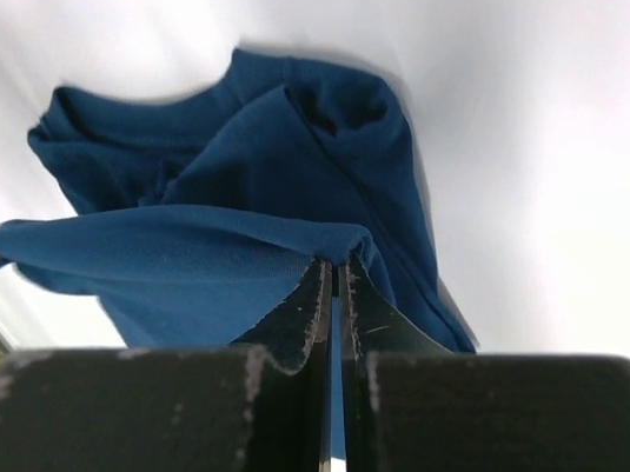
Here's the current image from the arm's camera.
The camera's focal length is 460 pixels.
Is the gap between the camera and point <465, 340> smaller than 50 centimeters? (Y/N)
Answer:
Y.
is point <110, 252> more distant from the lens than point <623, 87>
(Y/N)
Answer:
Y.
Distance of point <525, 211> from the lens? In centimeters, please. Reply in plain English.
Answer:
Its depth is about 18.2 centimeters.
